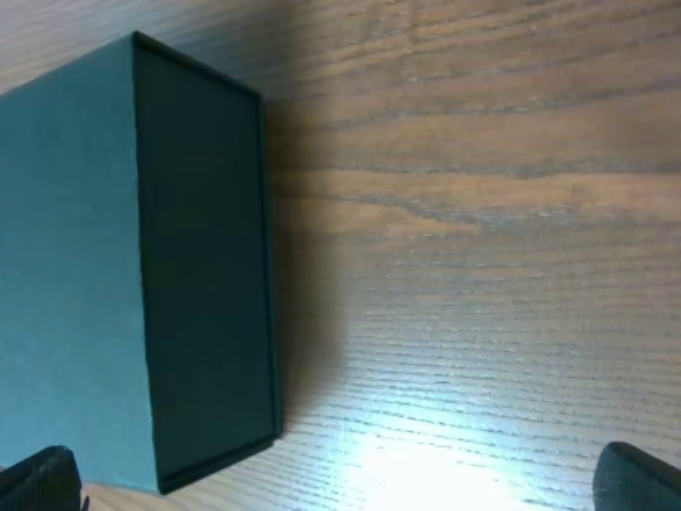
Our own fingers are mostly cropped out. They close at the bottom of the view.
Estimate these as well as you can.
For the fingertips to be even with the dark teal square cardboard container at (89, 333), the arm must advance 0.119 metres.
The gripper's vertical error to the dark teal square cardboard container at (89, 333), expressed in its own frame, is 0.035 metres down.
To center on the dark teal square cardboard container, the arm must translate left.
